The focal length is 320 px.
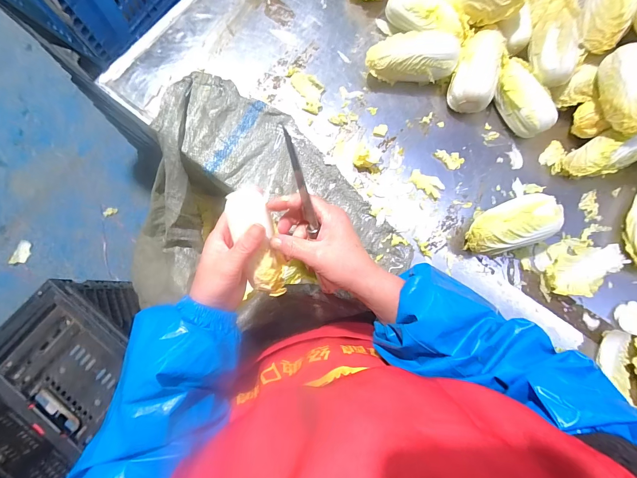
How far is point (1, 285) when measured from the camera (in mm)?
1140

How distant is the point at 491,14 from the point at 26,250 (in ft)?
5.029

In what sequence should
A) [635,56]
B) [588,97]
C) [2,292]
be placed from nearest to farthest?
[635,56] → [588,97] → [2,292]

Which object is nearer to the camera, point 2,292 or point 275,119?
point 275,119

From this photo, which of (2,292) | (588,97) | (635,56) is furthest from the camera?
(2,292)

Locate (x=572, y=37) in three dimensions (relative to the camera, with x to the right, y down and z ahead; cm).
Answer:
(39.1, -30.9, 49.4)

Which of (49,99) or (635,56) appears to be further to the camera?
(49,99)

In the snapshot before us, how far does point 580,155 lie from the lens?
530 mm

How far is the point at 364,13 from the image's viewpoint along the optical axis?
57.3cm

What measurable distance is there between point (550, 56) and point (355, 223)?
1.315 feet

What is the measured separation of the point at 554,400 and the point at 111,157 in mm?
1427

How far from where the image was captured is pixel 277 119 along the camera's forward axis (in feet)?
1.755

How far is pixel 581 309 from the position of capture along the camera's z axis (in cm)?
52.9

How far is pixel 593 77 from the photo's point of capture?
1.708ft

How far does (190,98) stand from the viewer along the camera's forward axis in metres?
0.523

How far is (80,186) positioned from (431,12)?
1.272 meters

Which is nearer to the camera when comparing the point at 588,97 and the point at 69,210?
the point at 588,97

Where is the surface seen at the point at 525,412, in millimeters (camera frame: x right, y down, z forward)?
(143, 120, 222)

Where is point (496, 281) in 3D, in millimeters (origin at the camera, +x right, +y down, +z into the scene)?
(294, 71, 532)

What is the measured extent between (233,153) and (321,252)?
0.285m

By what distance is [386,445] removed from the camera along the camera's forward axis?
186mm

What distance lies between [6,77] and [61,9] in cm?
112.2

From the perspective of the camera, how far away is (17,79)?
118.5 centimetres
